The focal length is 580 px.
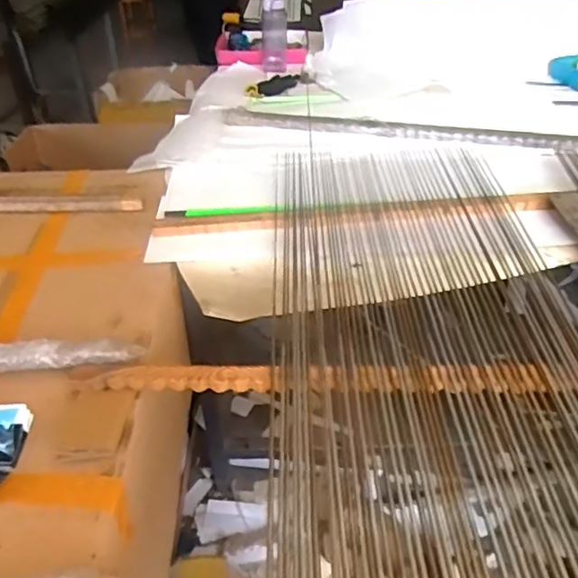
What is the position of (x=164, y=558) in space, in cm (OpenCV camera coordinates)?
(-20.3, 44.0, 95.9)

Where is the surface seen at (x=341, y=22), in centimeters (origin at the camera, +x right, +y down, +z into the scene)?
(16.8, -84.7, 184.1)

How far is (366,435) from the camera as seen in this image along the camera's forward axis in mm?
724

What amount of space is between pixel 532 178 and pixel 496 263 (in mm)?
394

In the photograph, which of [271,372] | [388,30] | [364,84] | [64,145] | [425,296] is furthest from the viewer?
[64,145]

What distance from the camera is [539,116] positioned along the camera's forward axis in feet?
4.784

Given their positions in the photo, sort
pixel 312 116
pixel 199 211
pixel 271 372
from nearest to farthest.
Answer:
pixel 271 372 < pixel 199 211 < pixel 312 116

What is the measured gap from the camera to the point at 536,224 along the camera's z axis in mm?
1105

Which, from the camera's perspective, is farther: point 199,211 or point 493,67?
point 493,67

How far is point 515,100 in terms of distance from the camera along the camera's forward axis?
1.542m

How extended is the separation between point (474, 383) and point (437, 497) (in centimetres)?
18.2

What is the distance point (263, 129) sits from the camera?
1.417 meters

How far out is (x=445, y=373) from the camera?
31.28 inches

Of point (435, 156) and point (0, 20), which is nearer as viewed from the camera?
point (435, 156)

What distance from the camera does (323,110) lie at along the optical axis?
4.677 ft

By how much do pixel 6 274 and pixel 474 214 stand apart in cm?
88.9

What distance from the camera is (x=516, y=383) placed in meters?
0.775

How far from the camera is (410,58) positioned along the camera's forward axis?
1.826 metres

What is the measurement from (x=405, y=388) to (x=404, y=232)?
376 mm

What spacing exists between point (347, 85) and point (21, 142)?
1242mm

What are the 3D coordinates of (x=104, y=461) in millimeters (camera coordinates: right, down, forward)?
(-237, 222, 752)

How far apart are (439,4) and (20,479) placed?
173.8 centimetres

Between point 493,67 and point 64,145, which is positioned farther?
point 64,145
